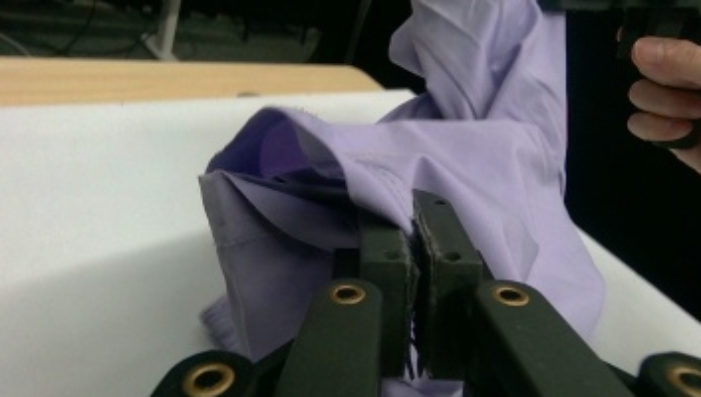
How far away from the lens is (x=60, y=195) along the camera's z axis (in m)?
0.250

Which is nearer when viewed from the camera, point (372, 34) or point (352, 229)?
point (352, 229)

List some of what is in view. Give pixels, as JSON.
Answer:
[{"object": "cloth", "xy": [459, 169]}]

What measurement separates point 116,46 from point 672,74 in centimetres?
184.2

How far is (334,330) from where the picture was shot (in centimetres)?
6.3

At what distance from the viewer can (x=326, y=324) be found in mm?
65

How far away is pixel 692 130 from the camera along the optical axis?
258 millimetres

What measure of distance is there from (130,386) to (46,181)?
5.40 inches

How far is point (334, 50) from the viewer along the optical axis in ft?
4.923

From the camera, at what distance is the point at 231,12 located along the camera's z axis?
2234 mm

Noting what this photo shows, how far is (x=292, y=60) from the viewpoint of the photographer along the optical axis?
227.6 centimetres

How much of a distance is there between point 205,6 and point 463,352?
7.827 feet

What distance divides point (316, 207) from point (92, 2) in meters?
2.154

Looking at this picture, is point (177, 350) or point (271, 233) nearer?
point (271, 233)

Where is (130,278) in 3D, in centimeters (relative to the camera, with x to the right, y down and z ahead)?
(-11.6, 4.2, 22.9)

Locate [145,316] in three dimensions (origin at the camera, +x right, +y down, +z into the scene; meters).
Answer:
(-0.102, 0.059, 0.217)

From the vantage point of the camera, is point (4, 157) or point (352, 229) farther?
point (4, 157)

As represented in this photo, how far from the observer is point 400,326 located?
8.1 cm
